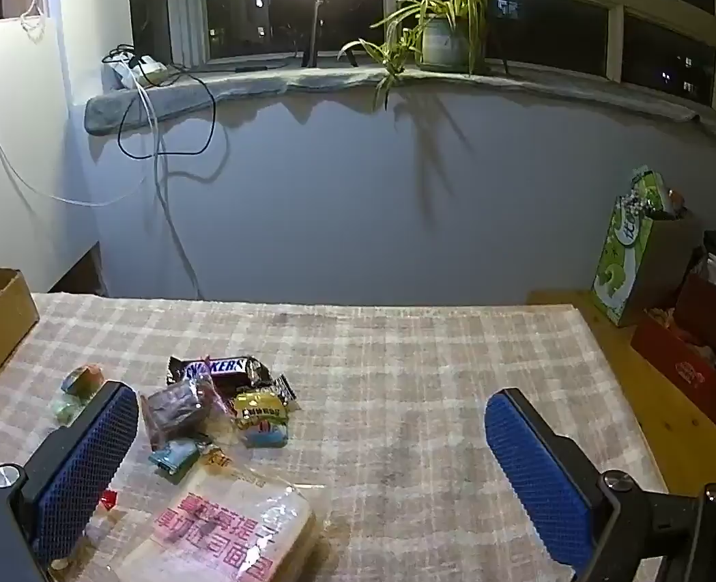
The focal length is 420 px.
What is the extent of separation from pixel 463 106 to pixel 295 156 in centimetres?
31.7

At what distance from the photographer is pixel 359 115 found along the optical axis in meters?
0.690

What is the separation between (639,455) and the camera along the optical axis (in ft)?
0.838

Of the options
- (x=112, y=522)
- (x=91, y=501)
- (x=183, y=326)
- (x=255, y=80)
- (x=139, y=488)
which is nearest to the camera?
(x=91, y=501)

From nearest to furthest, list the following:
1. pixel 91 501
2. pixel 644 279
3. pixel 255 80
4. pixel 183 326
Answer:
1. pixel 91 501
2. pixel 183 326
3. pixel 255 80
4. pixel 644 279

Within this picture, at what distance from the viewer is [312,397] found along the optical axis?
323mm

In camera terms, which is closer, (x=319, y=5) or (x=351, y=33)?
(x=319, y=5)

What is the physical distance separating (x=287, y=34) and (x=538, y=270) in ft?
3.721

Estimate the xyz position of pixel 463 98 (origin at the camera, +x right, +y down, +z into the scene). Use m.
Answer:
(0.194, -0.333, 0.671)

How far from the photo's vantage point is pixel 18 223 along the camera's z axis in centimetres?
55.3

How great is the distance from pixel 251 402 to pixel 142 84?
68.4 cm

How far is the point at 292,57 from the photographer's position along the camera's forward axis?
4.158 ft

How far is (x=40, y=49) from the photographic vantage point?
0.520 metres

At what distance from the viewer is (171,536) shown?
18.4 centimetres

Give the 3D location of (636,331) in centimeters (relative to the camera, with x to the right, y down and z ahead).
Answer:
(56.1, 8.7, 70.7)

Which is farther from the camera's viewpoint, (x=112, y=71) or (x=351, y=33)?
(x=351, y=33)

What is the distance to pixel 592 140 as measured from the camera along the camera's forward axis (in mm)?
695

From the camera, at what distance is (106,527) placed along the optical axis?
20.7cm

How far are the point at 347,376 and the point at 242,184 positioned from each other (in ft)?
1.761

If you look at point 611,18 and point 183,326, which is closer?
point 183,326

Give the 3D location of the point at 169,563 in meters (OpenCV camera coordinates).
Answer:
(-0.093, 0.146, 0.171)

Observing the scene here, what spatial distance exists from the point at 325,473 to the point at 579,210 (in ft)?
2.468

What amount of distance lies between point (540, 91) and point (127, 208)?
33.58 inches
